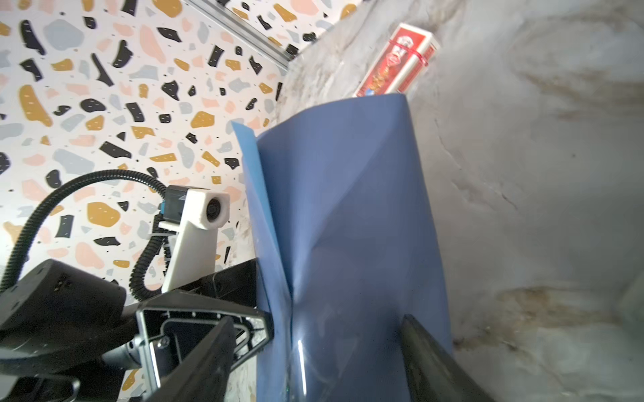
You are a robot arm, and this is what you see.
Q1. The surface at (159, 333) closer than 300 millimeters to the lens?
A. Yes
B. No
A1. A

Q2. Depth-wise, the surface at (446, 110) or the surface at (444, 367): which comes first?
A. the surface at (444, 367)
B. the surface at (446, 110)
A2. A

Q3. Which is further into the scene, the surface at (163, 24) or the surface at (487, 242)?
A. the surface at (487, 242)
B. the surface at (163, 24)
A3. B

Q4. Guess how far the surface at (312, 101) is from the lens.
A. 790 millimeters
B. 242 millimeters
C. 437 millimeters
D. 134 millimeters
A4. C

Q5. Could you estimate how far the surface at (57, 151) is from the camera?
A. 493 millimeters
B. 300 millimeters
A5. A

